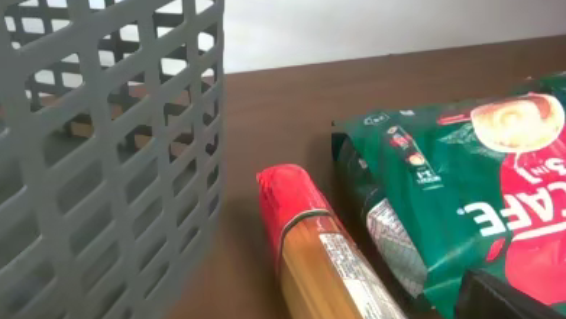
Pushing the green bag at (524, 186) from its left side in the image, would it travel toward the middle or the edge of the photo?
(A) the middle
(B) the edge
(B)
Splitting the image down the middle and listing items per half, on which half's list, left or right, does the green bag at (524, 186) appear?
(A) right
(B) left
(A)
